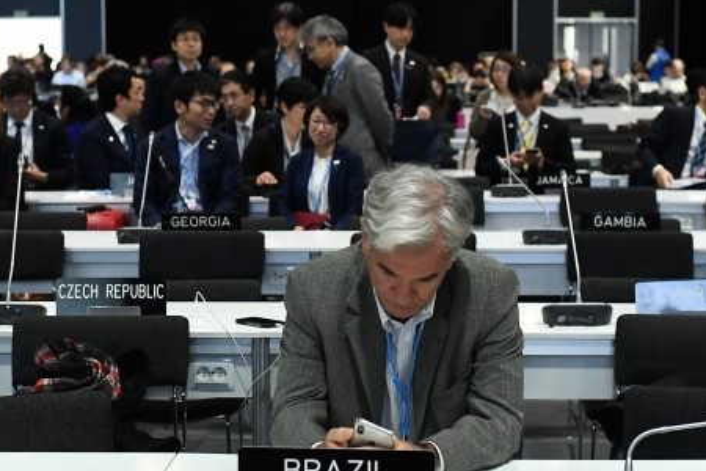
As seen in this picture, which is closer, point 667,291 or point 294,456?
point 294,456

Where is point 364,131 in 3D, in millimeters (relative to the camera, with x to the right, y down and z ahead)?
(56, -495, 8459)

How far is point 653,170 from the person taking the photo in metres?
9.10

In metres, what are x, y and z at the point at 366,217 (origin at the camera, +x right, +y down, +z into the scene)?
(0.02, -0.03, 3.04)

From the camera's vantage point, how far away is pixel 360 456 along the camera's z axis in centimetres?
278

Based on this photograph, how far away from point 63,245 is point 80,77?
1351cm

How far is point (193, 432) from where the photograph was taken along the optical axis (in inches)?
247

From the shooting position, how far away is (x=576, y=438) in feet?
17.8

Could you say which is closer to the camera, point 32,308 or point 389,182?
point 389,182

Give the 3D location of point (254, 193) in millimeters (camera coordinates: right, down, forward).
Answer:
(-470, -199, 8561)

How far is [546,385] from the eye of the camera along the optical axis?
469cm

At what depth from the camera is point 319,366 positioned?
10.7 feet

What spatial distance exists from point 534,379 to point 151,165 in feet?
10.6

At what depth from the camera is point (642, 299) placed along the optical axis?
4580 millimetres

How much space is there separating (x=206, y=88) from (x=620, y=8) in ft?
56.5

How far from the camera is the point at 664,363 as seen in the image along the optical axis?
4.41 m

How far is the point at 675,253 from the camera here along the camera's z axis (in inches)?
238

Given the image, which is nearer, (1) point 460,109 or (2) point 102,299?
(2) point 102,299

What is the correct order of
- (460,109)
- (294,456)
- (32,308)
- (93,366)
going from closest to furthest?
(294,456) → (93,366) → (32,308) → (460,109)

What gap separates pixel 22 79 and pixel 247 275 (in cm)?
360

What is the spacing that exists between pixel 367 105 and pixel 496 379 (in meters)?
5.25

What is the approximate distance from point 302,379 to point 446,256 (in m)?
0.40

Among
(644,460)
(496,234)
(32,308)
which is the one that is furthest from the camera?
(496,234)
